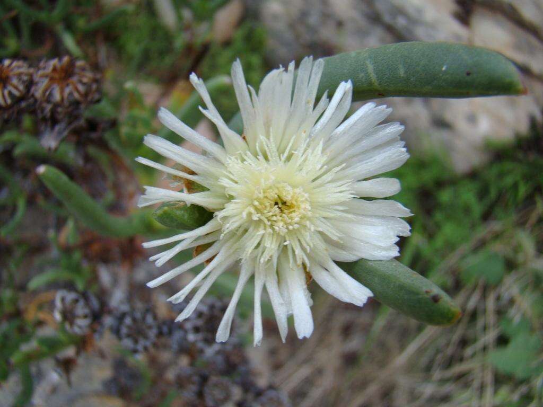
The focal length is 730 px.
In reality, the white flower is 4.0 centimetres wide.
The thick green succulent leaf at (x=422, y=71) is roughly 0.7 centimetres across.
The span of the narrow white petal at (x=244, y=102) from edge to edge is 0.2 centimetres.
